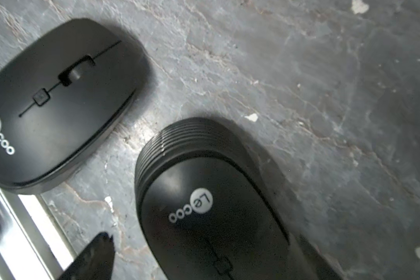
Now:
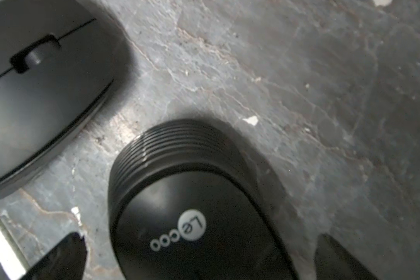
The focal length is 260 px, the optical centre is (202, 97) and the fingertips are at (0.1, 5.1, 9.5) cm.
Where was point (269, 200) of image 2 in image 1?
[270, 186]
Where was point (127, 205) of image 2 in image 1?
[149, 187]
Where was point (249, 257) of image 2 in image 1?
[250, 228]
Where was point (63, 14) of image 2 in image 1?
[96, 39]
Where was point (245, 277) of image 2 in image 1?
[248, 245]
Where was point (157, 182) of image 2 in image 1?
[172, 167]
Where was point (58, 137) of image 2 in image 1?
[94, 137]
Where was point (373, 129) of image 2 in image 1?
[360, 120]
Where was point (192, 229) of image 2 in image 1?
[202, 203]
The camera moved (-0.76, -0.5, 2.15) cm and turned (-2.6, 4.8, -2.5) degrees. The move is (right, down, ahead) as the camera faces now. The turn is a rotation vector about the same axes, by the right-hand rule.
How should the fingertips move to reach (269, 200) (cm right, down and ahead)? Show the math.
Match in image 1: (270, 186)
Lens distortion: small
Corrected for the turn = (270, 186) rotated by (2.6, -4.8, 2.5) degrees = (243, 174)
Shift in x = 243 - 269 = -26 px
Pixels from centre = 243 - 202 = 41 px
Depth = (focal length · move right - pixels from centre · move ahead) / shift = (260 · (-0.76) - 41 · 2.15) / (-26) = (-197.6 - 88.15) / (-26) = -285.75 / (-26) = 11.0 cm
Right of the camera ≈ 2.8 cm
Down from the camera ≈ 4.1 cm
From the fingertips = (right, down, depth) - fingertips = (2.8, 4.1, 11.0) - (0.1, 5.1, 9.5) = (2.7, -1.0, 1.5) cm
Between the fingers? no
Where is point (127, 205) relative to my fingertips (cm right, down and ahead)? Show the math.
Match in image 1: (149, 187)
Lens distortion: small
Corrected for the turn = (149, 187) rotated by (2.6, -4.8, 2.5) degrees = (123, 173)
Shift in y = 173 - 205 = -32 px
Pixels from centre = 173 - 97 = 76 px
Depth = (focal length · move down - pixels from centre · move ahead) / shift = (260 · (-0.5) - 76 · 2.15) / (-32) = (-130 - 163.4) / (-32) = -293.4 / (-32) = 9.2 cm
Right of the camera ≈ -2.7 cm
Down from the camera ≈ 3.5 cm
From the fingertips = (right, down, depth) - fingertips = (-2.7, 3.5, 9.2) - (0.1, 5.1, 9.5) = (-2.8, -1.6, -0.3) cm
Between the fingers? maybe
